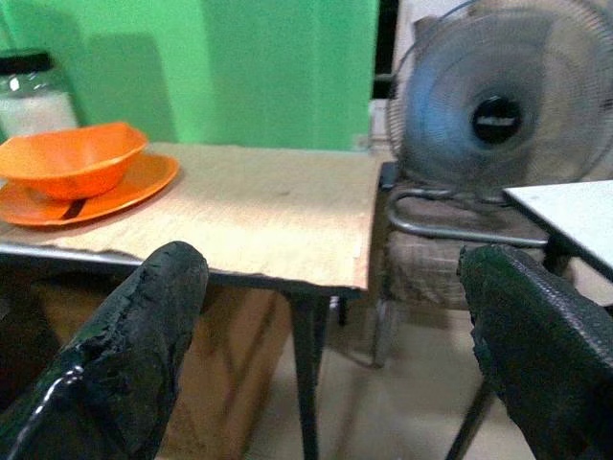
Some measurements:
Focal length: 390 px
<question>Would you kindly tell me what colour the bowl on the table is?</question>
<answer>The bowl on the table is orange.</answer>
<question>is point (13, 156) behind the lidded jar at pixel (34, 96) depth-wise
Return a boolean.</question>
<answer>false</answer>
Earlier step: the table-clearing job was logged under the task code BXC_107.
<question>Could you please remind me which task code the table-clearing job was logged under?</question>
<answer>The table-clearing job was logged under the task code BXC_107.</answer>
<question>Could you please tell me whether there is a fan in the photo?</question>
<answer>Yes, there is a fan in the photo.</answer>
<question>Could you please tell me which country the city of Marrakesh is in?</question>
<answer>Morocco</answer>
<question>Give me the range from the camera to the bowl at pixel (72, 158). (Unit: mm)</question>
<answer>approx. 571mm</answer>
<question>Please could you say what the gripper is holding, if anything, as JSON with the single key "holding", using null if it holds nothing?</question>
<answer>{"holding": null}</answer>
